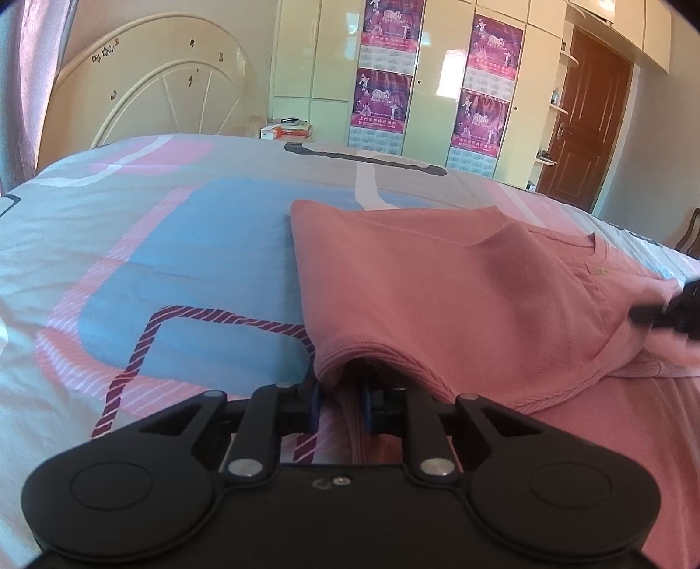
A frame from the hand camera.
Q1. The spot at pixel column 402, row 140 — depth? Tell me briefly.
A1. The z-distance from the camera to the spot at pixel column 402, row 140 is 2218 mm.

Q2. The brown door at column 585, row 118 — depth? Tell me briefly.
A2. The z-distance from the camera to the brown door at column 585, row 118 is 2185 mm.

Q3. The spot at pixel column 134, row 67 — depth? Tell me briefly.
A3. The z-distance from the camera to the spot at pixel column 134, row 67 is 640 mm.

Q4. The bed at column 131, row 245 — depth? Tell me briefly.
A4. The z-distance from the camera to the bed at column 131, row 245 is 213 mm.

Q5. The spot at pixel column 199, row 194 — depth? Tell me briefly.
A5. The z-distance from the camera to the spot at pixel column 199, row 194 is 289 mm.

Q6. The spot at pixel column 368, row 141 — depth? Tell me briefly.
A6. The z-distance from the camera to the spot at pixel column 368, row 141 is 2252 mm.

